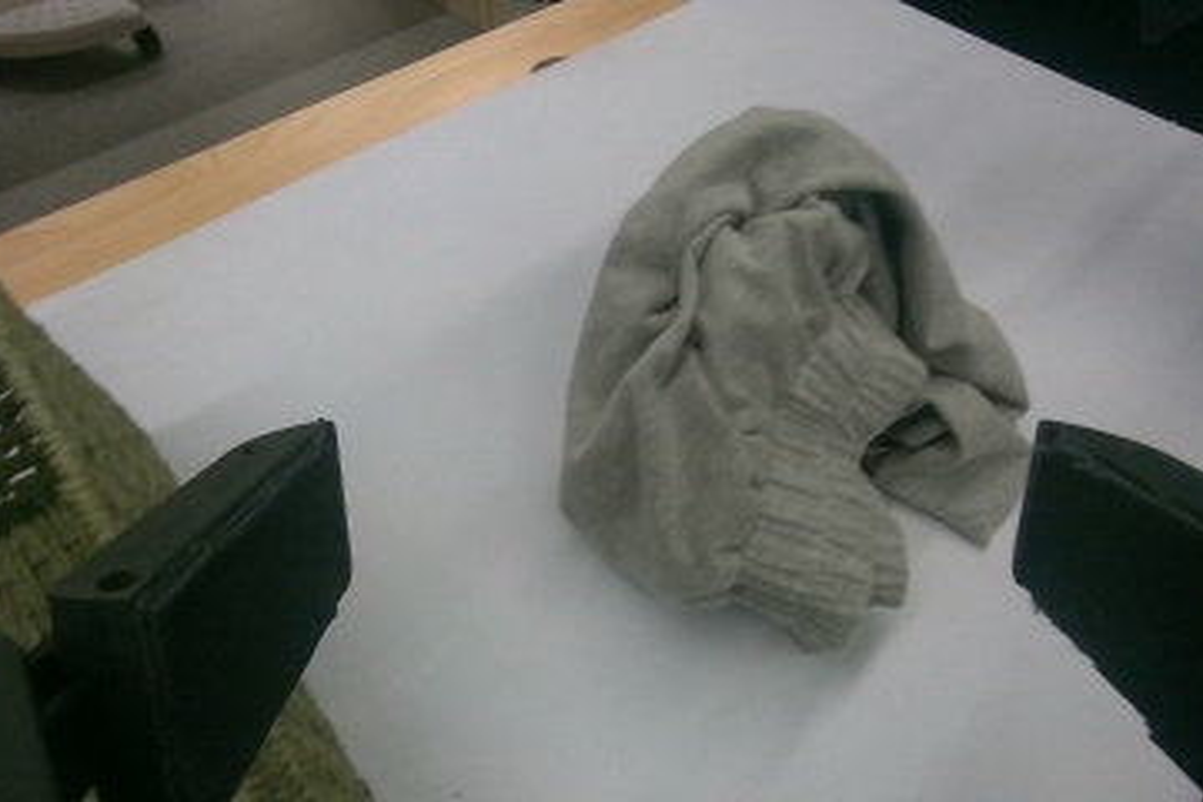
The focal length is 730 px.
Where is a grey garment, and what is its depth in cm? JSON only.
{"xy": [800, 379], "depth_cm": 24.3}
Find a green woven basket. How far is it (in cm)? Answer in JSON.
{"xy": [31, 526], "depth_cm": 28.8}
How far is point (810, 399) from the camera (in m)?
0.245
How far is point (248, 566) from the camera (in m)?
0.069
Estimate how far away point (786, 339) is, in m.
0.233
